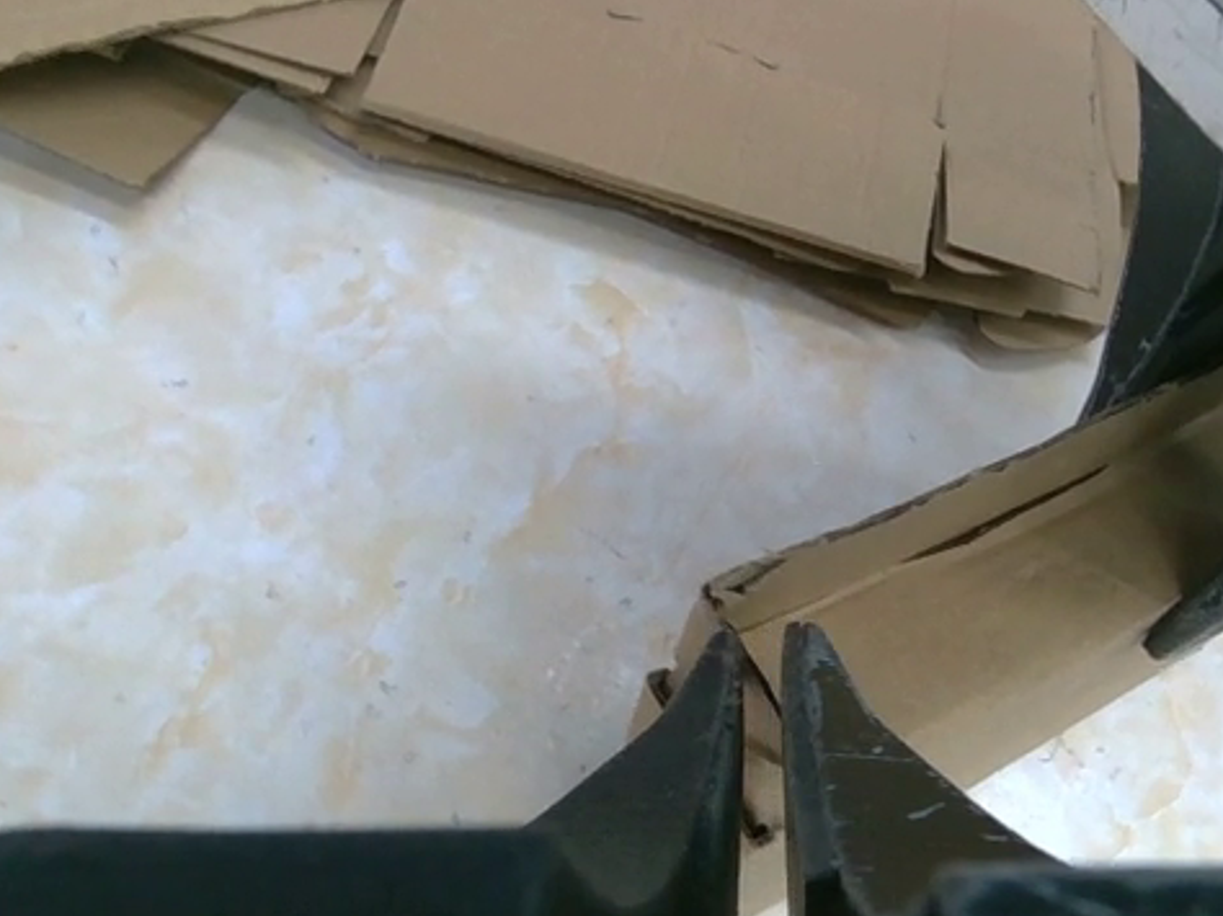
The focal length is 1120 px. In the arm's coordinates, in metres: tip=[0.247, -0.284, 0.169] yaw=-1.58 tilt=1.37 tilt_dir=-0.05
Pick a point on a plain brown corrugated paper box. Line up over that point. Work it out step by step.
Plain brown corrugated paper box: at (989, 594)
Going straight down, the gripper lands at: (630, 865)
Offset right in the image ≈ 0.042 m
Offset up in the image ≈ 0.020 m
Image right, in the arm's axes = (cos(yaw), sin(yaw)) = (cos(-1.58), sin(-1.58)) = (-0.009, -1.000)
Image up, in the arm's axes = (-sin(yaw), cos(yaw)) = (1.000, -0.009)
Move = offset right × image right + offset up × image up = 0.042 × (-0.009, -1.000) + 0.020 × (1.000, -0.009) = (0.020, -0.042) m
Goal = tip + move = (0.247, -0.284) + (0.020, -0.042) = (0.267, -0.326) m
Distance to move = √(0.020² + (-0.042)²) = 0.047 m
Lined up before moving (within 0.02 m)? 0.047 ≥ 0.02, so no
